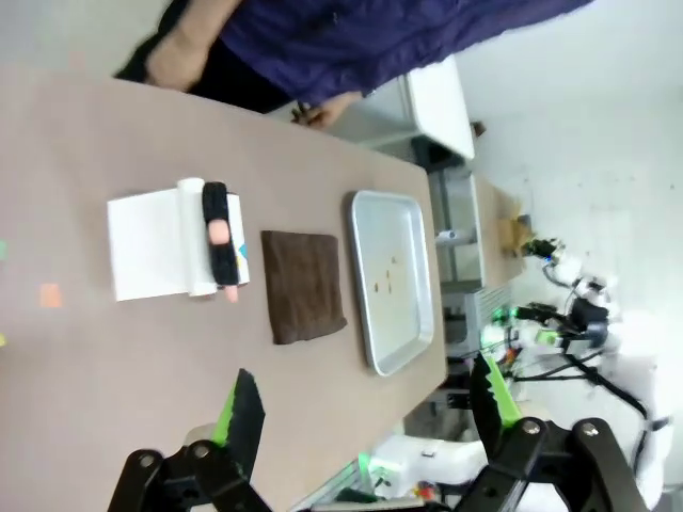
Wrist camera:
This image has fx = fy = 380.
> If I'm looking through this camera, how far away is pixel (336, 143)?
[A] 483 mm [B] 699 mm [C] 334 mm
B
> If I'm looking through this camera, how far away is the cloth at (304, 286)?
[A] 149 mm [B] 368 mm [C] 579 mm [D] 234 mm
C
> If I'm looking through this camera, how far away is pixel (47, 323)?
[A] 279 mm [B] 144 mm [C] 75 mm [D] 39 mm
A
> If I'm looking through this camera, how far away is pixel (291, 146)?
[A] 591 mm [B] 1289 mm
A
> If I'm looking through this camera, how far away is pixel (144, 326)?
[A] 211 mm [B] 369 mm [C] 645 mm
B
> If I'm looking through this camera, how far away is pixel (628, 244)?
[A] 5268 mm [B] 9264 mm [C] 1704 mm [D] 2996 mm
D
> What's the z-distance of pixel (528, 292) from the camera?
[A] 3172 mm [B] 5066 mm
A
